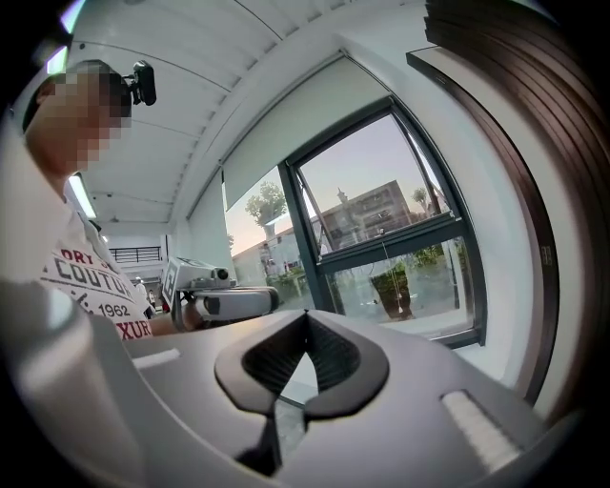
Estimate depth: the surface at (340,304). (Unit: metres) 0.908
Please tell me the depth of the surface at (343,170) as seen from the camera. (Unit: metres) 0.822
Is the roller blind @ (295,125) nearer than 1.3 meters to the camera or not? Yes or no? Yes.
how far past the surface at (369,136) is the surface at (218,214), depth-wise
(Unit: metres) 0.795
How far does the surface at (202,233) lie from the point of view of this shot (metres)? 1.840
